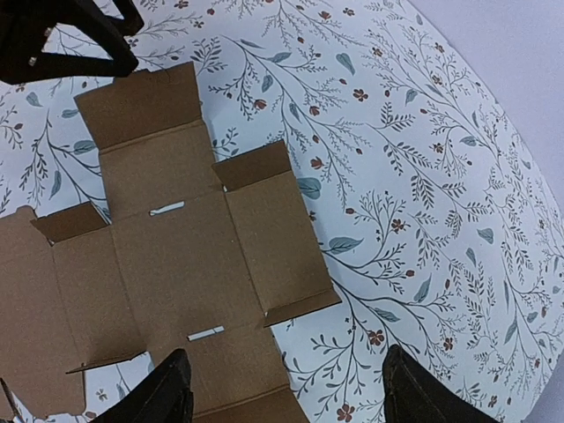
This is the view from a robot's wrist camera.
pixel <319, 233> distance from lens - 256 mm
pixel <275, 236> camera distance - 247 mm
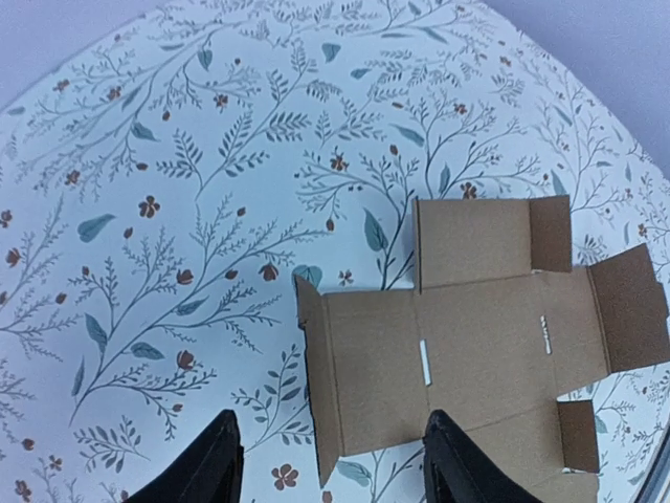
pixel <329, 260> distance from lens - 235 mm
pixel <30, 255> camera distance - 205 mm
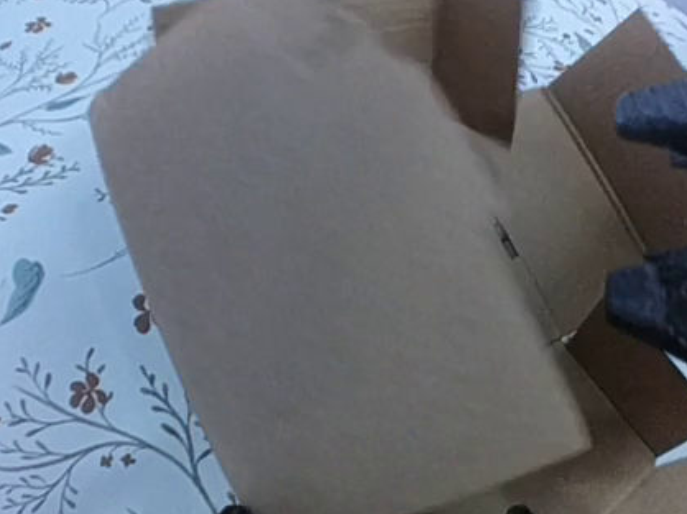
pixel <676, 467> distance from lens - 169 mm
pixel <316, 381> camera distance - 91 mm
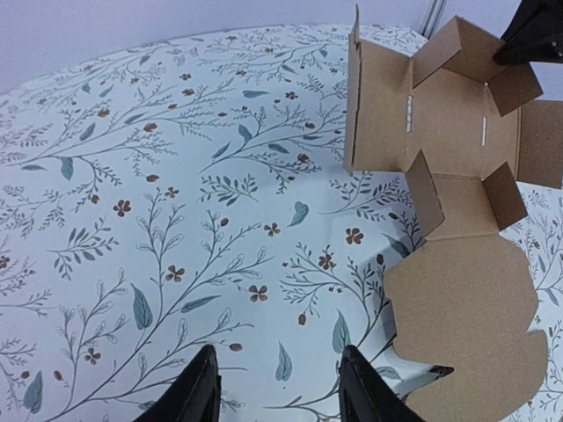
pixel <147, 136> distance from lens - 286 mm
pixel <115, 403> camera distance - 146 mm
